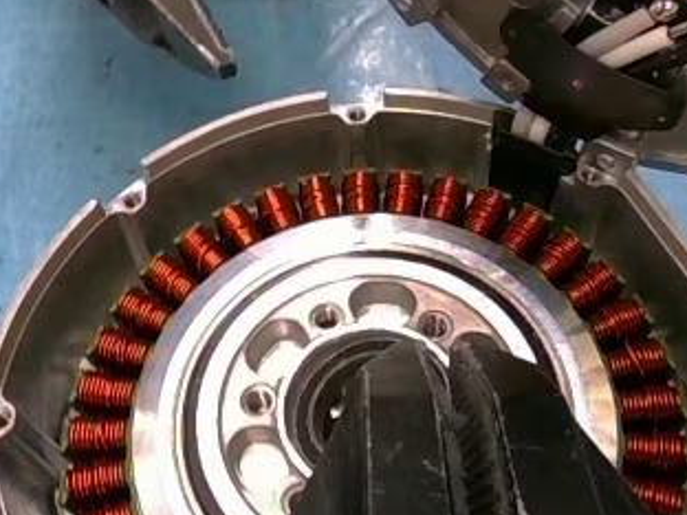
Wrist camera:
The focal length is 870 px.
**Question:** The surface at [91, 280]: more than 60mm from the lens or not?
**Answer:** Yes.

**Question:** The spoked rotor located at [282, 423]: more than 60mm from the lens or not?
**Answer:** Yes.

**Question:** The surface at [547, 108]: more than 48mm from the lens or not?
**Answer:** Yes.

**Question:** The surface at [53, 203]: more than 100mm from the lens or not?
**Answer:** Yes.

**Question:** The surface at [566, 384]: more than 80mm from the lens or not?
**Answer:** Yes.

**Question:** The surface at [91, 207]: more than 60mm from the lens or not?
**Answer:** Yes.

